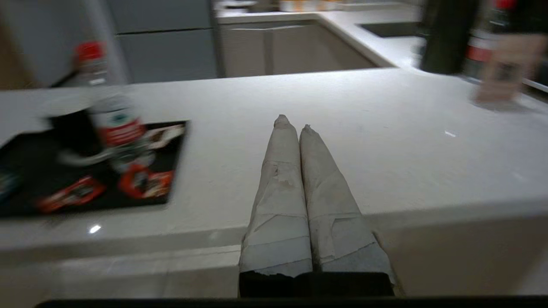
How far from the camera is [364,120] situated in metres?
0.603

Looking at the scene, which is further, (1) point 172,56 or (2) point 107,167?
(1) point 172,56

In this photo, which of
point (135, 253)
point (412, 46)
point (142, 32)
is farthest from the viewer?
point (142, 32)

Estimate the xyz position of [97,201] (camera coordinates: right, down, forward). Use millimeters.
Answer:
(-268, 72, 419)

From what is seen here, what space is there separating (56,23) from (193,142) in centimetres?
348.4

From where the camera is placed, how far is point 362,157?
495mm

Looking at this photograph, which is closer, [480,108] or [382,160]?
[382,160]

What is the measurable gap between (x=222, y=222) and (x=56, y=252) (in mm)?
223

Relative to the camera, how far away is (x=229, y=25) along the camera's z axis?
70.24 inches

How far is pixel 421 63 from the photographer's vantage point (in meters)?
0.855

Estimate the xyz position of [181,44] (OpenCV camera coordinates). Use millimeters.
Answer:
(-589, -698, 1764)

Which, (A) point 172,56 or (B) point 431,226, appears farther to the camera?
(A) point 172,56

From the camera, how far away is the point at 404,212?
15.66 inches

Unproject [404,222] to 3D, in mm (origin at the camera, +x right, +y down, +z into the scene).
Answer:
(192, 100, 406)

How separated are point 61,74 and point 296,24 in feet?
8.845

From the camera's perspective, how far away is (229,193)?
433 millimetres

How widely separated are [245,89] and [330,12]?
4.401 ft

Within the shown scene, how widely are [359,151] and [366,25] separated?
1.174 m

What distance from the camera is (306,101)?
69.2cm

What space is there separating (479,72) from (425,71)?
14.5 centimetres

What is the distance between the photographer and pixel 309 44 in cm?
190.4

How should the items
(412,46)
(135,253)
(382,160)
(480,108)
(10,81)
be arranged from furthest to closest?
(10,81) → (412,46) → (480,108) → (382,160) → (135,253)

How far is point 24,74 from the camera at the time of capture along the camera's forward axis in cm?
231.1
